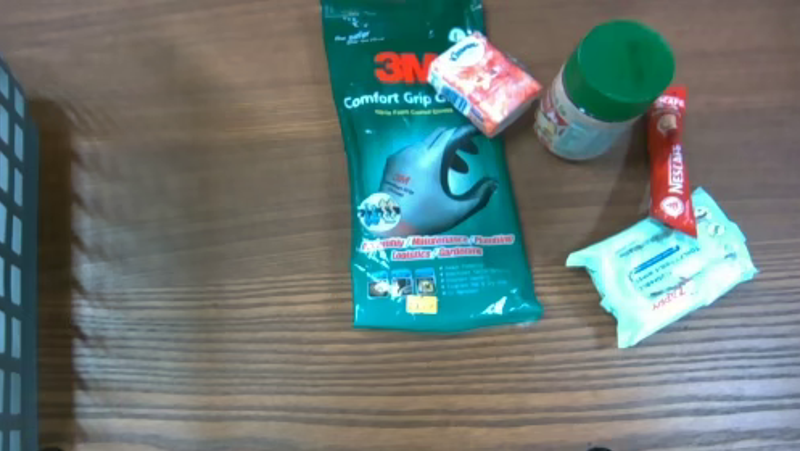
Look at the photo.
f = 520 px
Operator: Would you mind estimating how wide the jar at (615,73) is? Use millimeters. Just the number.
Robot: 62
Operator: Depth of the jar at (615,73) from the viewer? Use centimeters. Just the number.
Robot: 34.6
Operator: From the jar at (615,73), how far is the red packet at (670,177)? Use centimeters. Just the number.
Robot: 9.3
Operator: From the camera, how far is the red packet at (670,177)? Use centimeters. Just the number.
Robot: 38.2
